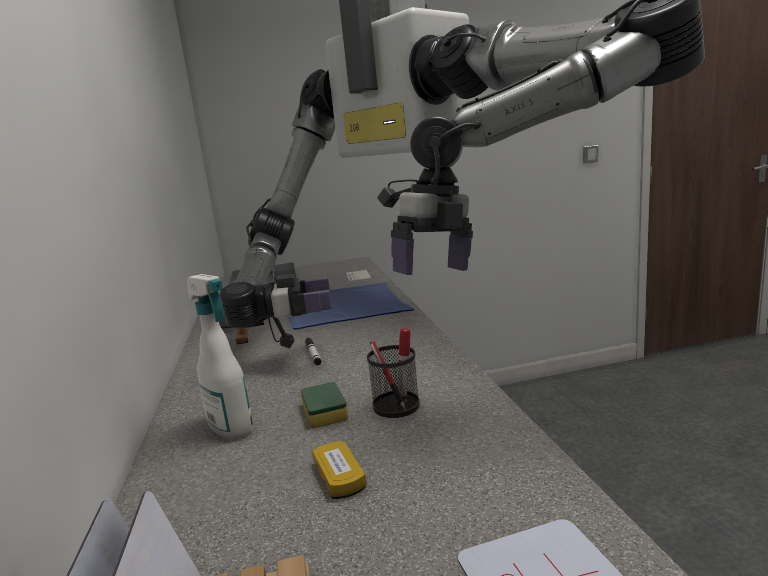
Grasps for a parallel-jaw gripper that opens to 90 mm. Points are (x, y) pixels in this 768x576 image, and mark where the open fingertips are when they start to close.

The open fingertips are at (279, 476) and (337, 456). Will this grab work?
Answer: No

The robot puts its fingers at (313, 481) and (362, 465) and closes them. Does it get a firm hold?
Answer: Yes

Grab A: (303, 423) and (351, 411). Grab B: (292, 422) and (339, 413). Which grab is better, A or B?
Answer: A

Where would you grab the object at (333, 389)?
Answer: [[299, 414], [348, 403]]

